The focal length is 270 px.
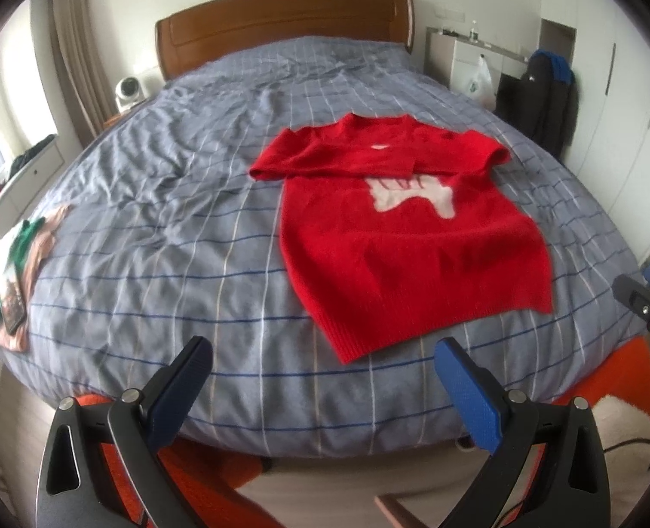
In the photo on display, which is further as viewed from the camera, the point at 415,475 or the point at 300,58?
the point at 300,58

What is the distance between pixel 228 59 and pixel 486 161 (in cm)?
156.7

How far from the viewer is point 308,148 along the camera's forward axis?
15.69 inches

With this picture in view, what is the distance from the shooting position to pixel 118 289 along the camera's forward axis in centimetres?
25.9

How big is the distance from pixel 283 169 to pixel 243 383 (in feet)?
0.95

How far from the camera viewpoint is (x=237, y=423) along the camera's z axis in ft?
0.65

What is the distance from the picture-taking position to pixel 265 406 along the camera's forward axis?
20.5 centimetres

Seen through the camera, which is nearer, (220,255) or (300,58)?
(220,255)

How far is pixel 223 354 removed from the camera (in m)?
0.23

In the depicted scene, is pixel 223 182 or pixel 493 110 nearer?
pixel 223 182

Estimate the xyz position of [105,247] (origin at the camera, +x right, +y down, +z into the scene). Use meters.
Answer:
(-0.339, -0.026, 0.307)

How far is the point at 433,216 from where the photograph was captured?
304 millimetres

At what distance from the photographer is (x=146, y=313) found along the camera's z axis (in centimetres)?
24.2

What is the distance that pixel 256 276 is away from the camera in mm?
267

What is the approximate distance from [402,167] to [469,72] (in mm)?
1586

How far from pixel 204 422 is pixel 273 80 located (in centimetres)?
115.1

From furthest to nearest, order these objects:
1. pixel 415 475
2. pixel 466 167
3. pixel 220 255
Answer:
pixel 415 475
pixel 466 167
pixel 220 255

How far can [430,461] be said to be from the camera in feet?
1.77

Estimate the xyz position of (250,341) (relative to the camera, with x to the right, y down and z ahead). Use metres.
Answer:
(-0.068, 0.072, 0.231)

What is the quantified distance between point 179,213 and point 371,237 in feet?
0.90

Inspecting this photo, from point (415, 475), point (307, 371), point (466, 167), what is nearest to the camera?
point (307, 371)

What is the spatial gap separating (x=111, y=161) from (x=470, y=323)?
83.9 centimetres

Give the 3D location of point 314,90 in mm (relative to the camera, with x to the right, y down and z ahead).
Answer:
(-33, -556, 723)
